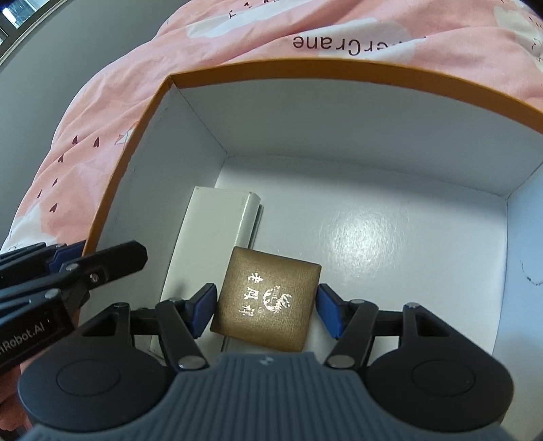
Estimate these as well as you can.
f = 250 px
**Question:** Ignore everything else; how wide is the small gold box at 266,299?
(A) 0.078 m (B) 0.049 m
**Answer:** B

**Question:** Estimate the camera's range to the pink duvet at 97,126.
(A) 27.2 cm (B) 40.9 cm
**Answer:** A

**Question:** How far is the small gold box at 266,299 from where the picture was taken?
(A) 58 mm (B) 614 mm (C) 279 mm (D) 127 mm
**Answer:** D

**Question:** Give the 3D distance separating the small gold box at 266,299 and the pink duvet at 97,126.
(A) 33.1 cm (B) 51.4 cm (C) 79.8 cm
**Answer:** A

